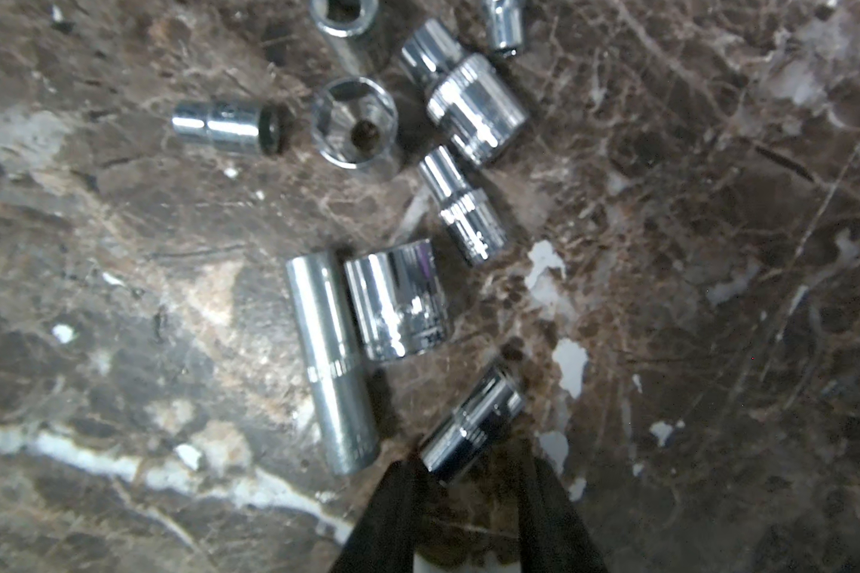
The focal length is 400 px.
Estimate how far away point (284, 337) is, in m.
0.095
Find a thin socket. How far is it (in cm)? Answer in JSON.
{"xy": [331, 345], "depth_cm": 8.5}
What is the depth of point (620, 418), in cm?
9.8
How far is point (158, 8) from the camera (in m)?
0.093
